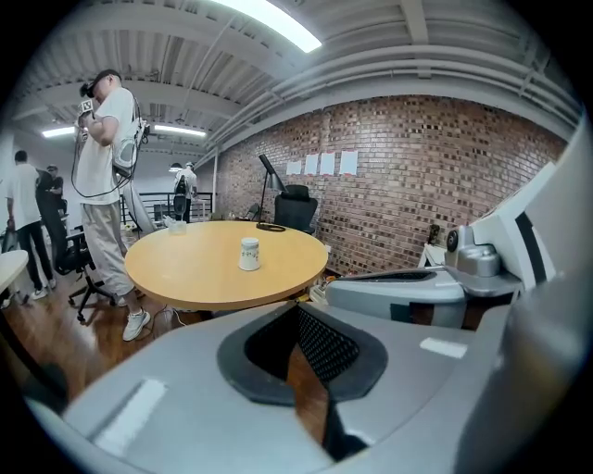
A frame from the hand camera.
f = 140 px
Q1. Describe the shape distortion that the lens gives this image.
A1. Curved, fisheye-style distortion

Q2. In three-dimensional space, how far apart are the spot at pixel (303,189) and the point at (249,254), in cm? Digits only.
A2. 125

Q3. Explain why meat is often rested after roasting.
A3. Resting lets the juices redistribute so that less is lost when the meat is cut.

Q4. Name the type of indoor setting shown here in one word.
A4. Office

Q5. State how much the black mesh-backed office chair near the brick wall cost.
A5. Can't tell from the photo

